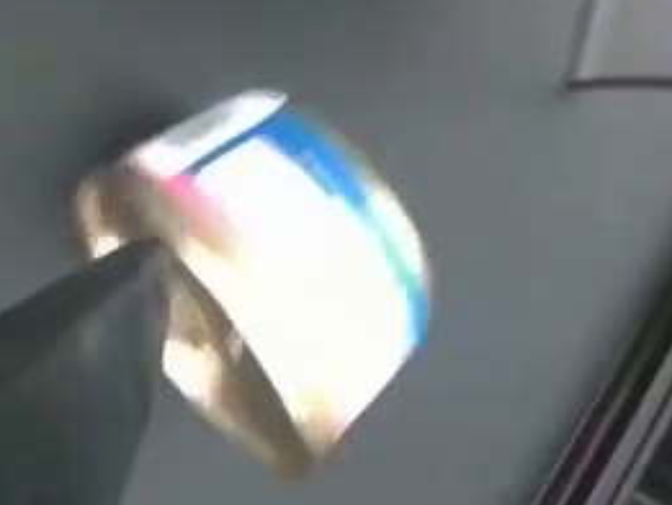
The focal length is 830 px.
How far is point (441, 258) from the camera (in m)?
0.290
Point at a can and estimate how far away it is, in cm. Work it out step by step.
Pixel: (269, 204)
Edge pixels: (178, 126), (361, 409)
Size in the image = √((361 − 178)² + (409 − 126)²) = 337 px
Real size ≈ 7.4 cm
Distance from the camera = focal length × real size / size in the image = 830 × 7.4 / 337 = 18.2 cm
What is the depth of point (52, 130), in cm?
21.9
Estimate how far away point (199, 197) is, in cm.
17.0
